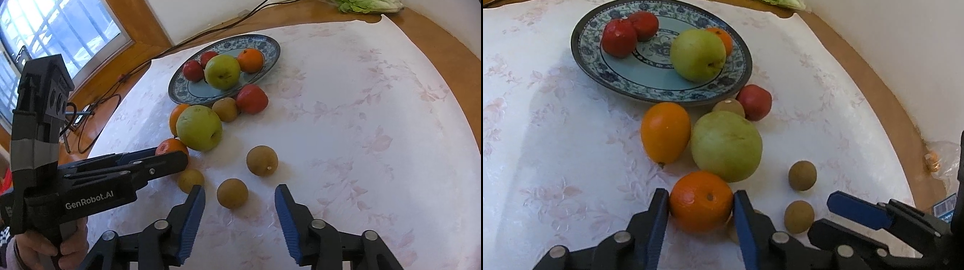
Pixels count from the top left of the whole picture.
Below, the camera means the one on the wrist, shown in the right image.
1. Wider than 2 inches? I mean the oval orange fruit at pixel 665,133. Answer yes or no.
no
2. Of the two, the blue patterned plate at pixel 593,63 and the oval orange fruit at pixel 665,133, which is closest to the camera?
the oval orange fruit
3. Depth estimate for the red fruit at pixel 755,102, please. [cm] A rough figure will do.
approximately 17 centimeters
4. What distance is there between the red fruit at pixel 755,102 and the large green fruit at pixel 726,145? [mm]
approximately 65 millimeters
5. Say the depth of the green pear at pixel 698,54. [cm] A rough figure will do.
approximately 15 centimeters
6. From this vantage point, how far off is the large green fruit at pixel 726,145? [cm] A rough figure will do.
approximately 12 centimeters
